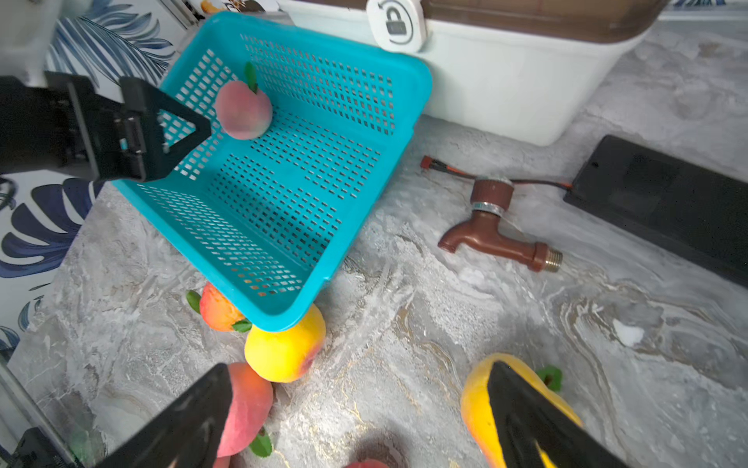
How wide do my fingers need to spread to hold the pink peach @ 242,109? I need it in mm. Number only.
74

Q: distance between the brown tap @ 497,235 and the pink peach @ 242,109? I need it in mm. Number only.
362

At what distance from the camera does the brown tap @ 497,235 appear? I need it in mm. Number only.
259

